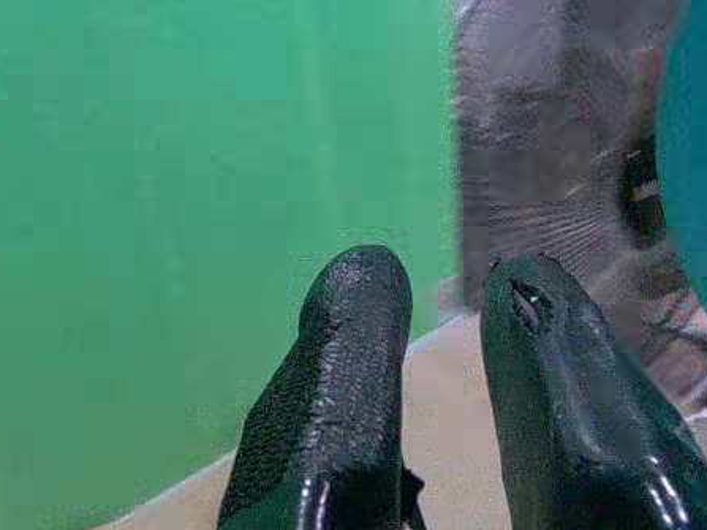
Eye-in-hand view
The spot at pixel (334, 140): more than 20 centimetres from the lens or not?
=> yes
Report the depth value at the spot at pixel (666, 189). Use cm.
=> 25.0 centimetres
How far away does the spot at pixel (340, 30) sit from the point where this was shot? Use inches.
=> 11.3 inches
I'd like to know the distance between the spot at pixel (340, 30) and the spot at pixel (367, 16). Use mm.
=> 16 millimetres
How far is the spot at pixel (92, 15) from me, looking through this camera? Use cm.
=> 22.9 centimetres
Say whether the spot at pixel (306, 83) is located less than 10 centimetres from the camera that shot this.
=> no
